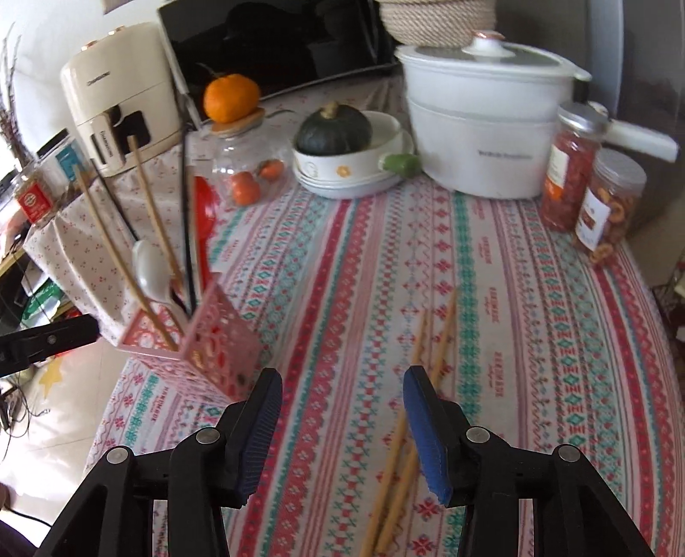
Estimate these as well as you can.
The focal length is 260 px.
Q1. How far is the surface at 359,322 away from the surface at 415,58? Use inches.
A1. I'd say 11.6 in.

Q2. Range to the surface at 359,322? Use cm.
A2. 29.2 cm from the camera.

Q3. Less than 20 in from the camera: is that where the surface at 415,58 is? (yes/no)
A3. Yes.

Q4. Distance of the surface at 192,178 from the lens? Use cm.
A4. 20.0 cm.

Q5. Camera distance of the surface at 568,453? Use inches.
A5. I'd say 2.4 in.

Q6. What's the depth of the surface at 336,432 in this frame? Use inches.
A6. About 9.0 in from the camera.

